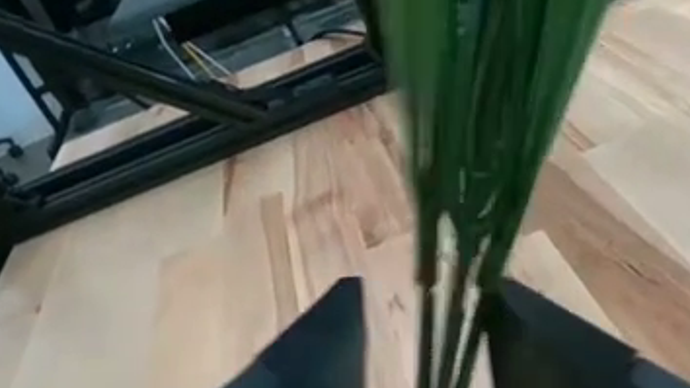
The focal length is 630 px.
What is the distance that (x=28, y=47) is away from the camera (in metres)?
0.45

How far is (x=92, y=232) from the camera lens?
49.2 cm

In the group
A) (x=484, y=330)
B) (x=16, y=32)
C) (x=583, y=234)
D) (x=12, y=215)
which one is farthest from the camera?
(x=12, y=215)

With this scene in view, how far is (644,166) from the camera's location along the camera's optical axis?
326 mm

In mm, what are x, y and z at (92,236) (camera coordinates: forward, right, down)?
(486, -190, 33)

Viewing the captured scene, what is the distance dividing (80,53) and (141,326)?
211 millimetres

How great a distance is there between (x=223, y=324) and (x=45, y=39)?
0.26 meters

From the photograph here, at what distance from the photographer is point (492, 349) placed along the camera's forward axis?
9.7 centimetres

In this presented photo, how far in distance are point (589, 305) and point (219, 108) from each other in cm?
32.5

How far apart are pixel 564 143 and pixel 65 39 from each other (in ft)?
1.15

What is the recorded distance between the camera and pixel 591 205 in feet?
1.04

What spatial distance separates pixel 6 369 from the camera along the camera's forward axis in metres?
0.38

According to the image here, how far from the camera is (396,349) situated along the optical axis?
0.29 meters

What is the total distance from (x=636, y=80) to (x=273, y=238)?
25.1cm

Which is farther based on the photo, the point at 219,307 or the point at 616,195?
the point at 219,307

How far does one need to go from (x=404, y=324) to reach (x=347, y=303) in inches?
8.47

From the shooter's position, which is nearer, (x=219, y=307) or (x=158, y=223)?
(x=219, y=307)

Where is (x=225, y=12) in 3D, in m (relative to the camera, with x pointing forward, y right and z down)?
(0.777, -0.144, -0.220)

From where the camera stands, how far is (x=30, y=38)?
1.482ft

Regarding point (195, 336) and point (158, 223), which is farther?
point (158, 223)

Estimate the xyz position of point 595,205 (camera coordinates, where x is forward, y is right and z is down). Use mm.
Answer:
(316, 128, 6)

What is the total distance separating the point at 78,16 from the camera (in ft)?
9.59

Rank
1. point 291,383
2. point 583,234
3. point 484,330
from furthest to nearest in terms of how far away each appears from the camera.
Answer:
1. point 583,234
2. point 484,330
3. point 291,383
